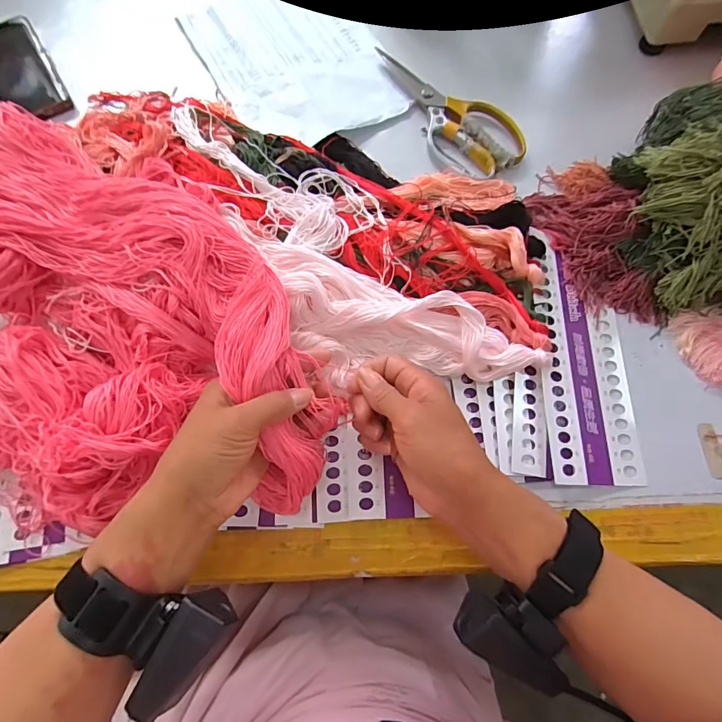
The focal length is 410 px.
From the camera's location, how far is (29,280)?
0.335 metres

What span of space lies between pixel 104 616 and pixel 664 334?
0.491 metres

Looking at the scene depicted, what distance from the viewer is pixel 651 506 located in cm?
34.5

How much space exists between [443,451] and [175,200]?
11.65 inches

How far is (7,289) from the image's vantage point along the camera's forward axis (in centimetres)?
32.6

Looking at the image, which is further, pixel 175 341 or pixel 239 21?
pixel 239 21

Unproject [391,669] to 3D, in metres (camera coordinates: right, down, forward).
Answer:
(0.025, 0.251, 0.335)

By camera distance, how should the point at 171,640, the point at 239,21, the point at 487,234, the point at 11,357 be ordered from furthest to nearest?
the point at 239,21
the point at 487,234
the point at 11,357
the point at 171,640

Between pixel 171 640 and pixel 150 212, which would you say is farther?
pixel 150 212

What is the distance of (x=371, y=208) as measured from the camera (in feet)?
1.321

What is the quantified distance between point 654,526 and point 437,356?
224 millimetres

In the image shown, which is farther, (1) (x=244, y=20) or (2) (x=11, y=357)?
(1) (x=244, y=20)

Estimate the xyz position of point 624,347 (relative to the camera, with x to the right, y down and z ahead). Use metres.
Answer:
(0.250, -0.013, 0.390)

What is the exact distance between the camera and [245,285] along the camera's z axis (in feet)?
1.021

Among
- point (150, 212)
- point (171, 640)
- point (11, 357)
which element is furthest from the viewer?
point (150, 212)

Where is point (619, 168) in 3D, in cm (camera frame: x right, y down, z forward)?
(25.3, -18.8, 40.2)

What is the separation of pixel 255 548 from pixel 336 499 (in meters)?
0.076

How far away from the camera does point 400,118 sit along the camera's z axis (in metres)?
0.470

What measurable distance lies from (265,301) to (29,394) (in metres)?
0.189

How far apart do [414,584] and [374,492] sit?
5.64 inches

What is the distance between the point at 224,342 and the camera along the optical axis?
0.965ft

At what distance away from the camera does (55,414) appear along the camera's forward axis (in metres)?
0.312

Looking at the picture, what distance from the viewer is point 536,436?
0.355 metres
